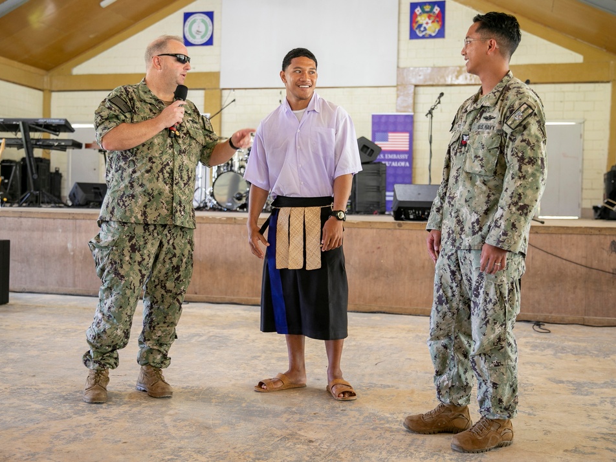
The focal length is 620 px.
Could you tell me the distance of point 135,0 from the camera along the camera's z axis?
12615mm

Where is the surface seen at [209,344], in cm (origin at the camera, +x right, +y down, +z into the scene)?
(-60, 70, 380)

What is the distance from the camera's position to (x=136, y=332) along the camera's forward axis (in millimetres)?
4093

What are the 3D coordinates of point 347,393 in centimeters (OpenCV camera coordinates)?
(17, 71, 271)

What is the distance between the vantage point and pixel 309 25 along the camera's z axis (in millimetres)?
12266

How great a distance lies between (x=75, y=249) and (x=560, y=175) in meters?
9.28

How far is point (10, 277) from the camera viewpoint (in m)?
5.73

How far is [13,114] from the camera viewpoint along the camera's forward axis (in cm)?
1294

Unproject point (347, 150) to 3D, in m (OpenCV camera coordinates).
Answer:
(0.18, -0.36, 2.79)

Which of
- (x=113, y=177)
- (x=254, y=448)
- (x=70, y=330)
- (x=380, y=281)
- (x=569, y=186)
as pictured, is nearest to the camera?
(x=254, y=448)

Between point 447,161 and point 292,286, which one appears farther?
point 292,286

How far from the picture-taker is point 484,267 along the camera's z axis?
81.7 inches

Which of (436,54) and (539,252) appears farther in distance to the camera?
(436,54)

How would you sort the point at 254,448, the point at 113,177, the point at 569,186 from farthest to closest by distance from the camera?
the point at 569,186 > the point at 113,177 > the point at 254,448

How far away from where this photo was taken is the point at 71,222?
18.0ft

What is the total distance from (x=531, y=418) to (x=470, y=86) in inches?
401

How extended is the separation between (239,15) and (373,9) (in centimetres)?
275

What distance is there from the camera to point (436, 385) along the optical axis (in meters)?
2.36

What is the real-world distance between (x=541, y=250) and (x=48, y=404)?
360 cm

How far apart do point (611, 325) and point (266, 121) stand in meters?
3.19

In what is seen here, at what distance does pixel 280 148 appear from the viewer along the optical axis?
112 inches

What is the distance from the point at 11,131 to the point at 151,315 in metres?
7.77

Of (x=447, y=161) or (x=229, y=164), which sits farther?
(x=229, y=164)
